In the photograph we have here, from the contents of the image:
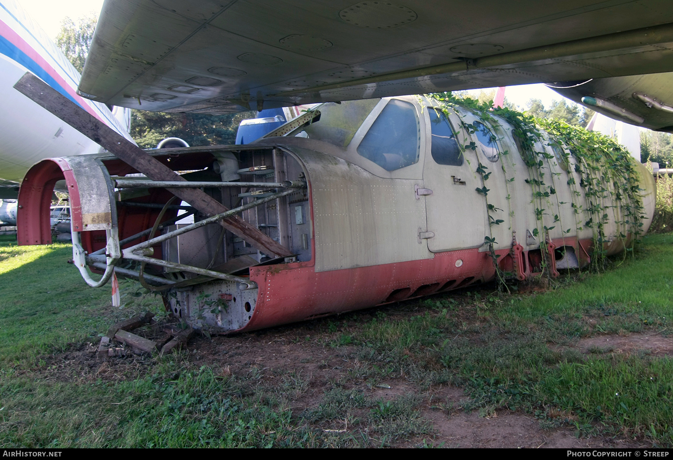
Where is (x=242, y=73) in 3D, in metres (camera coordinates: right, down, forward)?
(-0.84, -1.41, 3.99)

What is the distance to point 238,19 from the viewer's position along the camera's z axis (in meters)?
2.76

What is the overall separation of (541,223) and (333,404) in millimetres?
5372

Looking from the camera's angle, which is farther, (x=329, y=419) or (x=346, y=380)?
(x=346, y=380)

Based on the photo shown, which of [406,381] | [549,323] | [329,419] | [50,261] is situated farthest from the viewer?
[50,261]

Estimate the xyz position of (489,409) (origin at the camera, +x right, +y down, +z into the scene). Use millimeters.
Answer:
(1019, 1192, 2949)

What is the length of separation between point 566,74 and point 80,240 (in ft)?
14.6

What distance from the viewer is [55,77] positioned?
38.3 feet

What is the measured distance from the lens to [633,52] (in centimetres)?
306

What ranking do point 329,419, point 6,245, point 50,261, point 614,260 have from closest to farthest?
point 329,419, point 614,260, point 50,261, point 6,245

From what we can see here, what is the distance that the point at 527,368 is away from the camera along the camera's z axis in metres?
3.55

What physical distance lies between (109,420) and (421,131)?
4561 mm

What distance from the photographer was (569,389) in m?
3.12

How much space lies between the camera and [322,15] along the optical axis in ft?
8.73

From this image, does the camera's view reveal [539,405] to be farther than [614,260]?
No

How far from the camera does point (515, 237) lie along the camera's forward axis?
6559mm

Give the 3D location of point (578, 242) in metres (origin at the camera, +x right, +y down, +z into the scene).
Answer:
(4.38, 0.23, 8.03)

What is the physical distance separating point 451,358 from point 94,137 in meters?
3.66

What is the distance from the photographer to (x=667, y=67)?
10.9 feet

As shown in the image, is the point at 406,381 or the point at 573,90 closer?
the point at 406,381

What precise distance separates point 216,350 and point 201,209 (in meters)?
1.40

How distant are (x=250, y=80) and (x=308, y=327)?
2759 millimetres

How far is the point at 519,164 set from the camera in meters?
7.02
